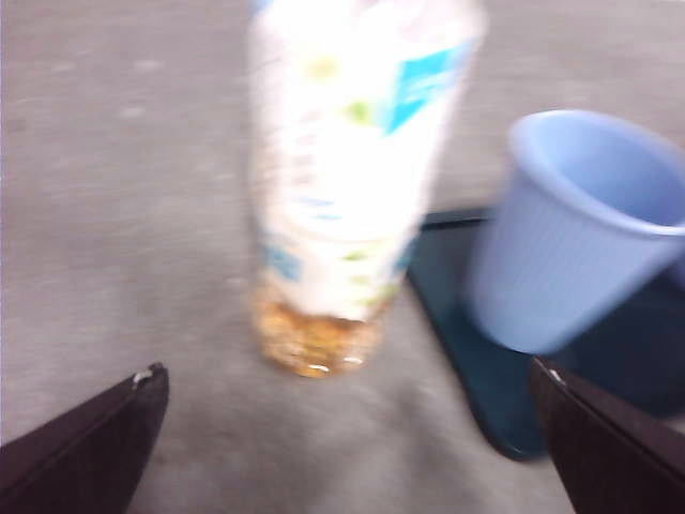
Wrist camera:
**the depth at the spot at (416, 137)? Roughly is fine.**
14 centimeters from the camera.

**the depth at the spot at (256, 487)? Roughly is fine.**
21 centimeters from the camera.

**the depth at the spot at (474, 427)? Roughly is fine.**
24 centimeters from the camera.

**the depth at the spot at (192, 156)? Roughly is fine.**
35 centimeters from the camera.

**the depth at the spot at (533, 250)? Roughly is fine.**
22 centimeters from the camera.

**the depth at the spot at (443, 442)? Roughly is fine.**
23 centimeters from the camera.

